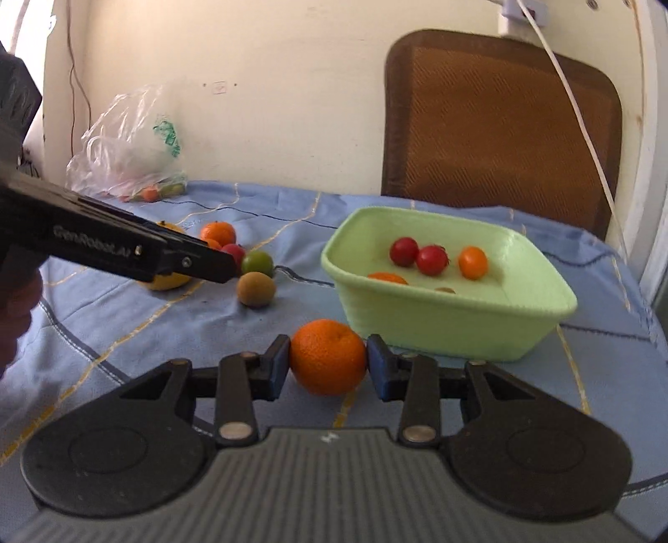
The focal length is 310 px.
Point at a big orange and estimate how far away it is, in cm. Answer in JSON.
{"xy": [328, 355], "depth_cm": 12.3}
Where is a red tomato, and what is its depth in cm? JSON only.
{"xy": [432, 259], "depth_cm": 27.7}
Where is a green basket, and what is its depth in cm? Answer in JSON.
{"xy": [495, 317], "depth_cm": 15.3}
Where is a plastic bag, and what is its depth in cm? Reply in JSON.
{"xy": [128, 159], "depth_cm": 49.9}
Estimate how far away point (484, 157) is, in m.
0.39
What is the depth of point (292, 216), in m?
0.47
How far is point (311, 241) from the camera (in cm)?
35.6
